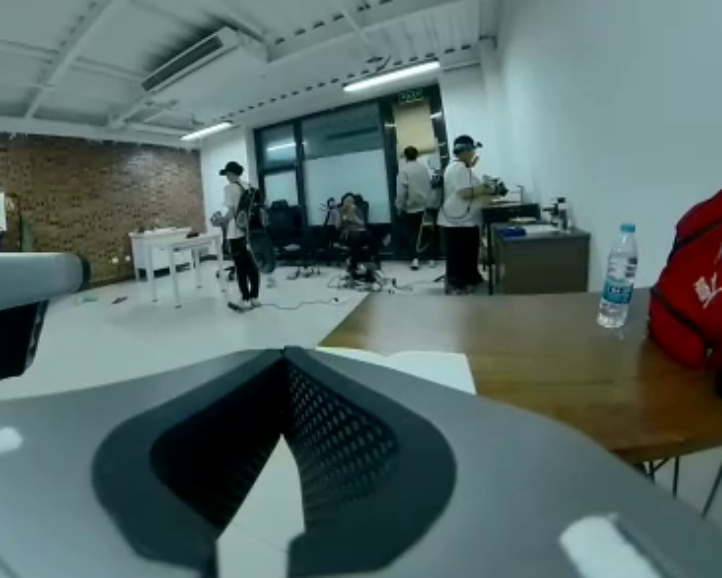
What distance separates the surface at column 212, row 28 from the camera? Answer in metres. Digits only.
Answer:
1.903
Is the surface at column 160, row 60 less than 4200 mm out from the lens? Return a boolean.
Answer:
True
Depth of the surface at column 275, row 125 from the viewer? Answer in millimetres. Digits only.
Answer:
4538
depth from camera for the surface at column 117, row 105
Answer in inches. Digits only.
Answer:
108.8
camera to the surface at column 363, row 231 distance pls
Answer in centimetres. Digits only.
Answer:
404.1
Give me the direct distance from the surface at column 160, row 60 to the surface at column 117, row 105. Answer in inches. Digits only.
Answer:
54.2
